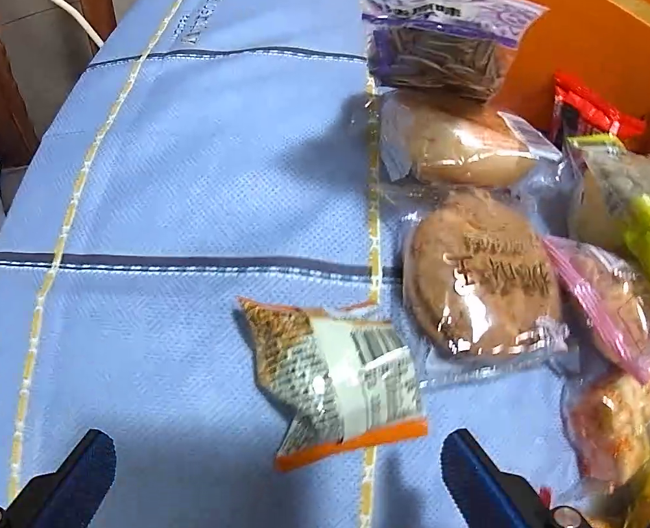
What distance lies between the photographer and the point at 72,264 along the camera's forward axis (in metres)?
0.167

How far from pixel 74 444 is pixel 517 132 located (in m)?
0.248

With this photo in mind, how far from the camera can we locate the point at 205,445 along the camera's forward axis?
0.457ft

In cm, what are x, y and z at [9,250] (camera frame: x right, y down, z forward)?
(-16.8, -1.4, 16.7)

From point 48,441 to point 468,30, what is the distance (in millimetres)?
238

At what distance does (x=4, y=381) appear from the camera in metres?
0.137

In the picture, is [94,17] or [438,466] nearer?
[438,466]

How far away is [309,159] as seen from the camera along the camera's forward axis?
8.05 inches

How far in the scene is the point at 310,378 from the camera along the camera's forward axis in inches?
5.13

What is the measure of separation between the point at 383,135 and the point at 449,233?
0.062 m

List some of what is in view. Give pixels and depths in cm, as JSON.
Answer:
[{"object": "blue tablecloth", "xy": [185, 188], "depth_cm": 19.1}, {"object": "lone orange-edged packet", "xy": [335, 383], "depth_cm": 12.8}]

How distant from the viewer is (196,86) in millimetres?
227

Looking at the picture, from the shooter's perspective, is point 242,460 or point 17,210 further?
point 17,210

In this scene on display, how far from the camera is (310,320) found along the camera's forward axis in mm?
140

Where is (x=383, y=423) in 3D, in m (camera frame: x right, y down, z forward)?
(0.021, 0.054, 0.129)

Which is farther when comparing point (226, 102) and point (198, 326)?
point (226, 102)

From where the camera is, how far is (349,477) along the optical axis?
139mm

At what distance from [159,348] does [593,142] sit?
0.229 meters
